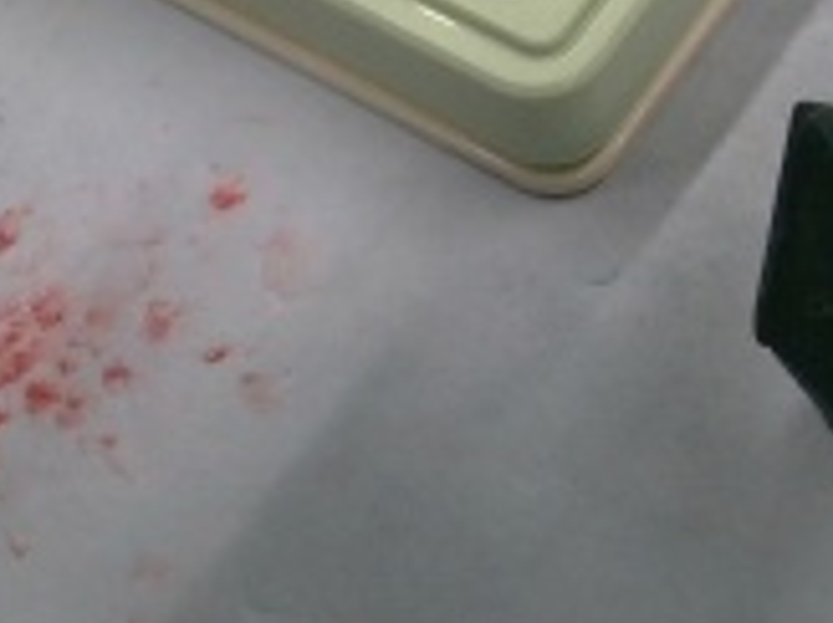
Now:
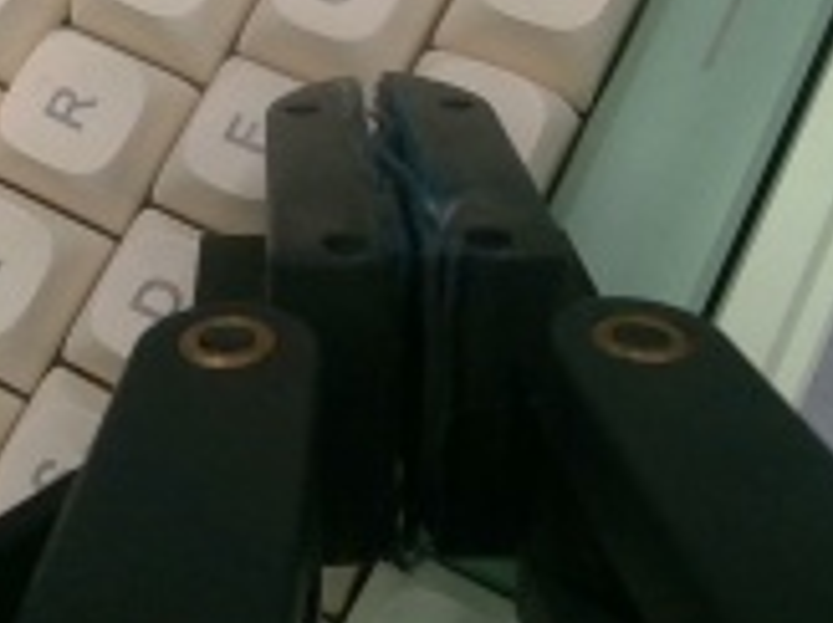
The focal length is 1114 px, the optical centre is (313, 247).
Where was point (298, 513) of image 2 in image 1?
on the gripper
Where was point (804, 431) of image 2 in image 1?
on the gripper
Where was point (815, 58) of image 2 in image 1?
out of view
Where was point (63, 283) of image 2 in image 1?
out of view
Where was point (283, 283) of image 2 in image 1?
on the gripper
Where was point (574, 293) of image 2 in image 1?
on the gripper
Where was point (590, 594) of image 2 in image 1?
on the gripper
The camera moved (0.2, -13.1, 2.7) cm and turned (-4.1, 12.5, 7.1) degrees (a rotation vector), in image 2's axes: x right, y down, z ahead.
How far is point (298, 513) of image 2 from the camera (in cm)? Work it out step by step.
In image 1: it moves with the camera, so can't triangulate
Estimated depth ≈ 6.2 cm
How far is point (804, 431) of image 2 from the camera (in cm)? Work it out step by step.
In image 1: it moves with the camera, so can't triangulate
Estimated depth ≈ 6.7 cm
